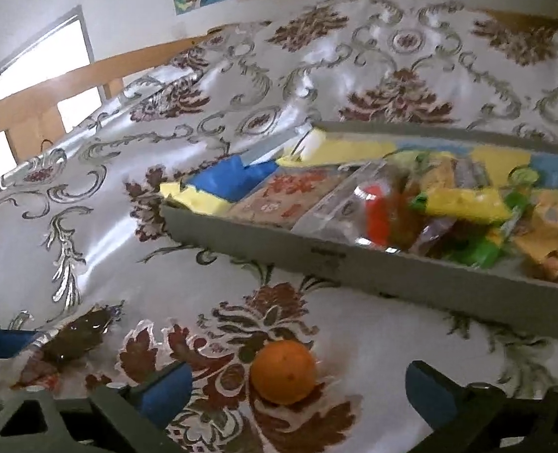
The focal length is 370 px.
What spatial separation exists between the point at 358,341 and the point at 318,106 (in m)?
0.410

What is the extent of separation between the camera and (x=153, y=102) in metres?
0.568

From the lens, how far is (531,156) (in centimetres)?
32.0

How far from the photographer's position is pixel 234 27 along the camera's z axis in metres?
0.974

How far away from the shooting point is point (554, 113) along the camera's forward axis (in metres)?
0.404

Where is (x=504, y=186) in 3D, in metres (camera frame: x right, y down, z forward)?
(0.211, -0.044, 0.305)

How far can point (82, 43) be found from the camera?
1323 millimetres

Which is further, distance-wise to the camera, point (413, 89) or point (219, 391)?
point (413, 89)

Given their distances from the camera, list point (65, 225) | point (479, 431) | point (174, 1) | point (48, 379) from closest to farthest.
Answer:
point (479, 431) → point (48, 379) → point (65, 225) → point (174, 1)

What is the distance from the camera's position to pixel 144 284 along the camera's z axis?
259mm

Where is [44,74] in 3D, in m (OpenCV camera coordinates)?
(-1.164, -0.797, 1.477)

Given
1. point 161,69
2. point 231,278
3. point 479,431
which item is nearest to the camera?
point 479,431

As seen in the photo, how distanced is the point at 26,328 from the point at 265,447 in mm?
214

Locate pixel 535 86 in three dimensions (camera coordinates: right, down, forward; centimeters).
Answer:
(38.5, -23.2, 44.5)

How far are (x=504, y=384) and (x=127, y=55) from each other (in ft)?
2.874

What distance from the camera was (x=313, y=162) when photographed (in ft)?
1.396

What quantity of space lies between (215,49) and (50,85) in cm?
45.7

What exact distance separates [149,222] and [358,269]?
208mm

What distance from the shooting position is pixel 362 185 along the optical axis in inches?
10.77

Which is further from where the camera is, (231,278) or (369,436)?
(231,278)

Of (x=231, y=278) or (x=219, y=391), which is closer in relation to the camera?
(x=219, y=391)

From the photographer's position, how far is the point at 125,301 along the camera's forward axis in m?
0.242

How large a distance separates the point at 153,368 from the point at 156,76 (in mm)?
670
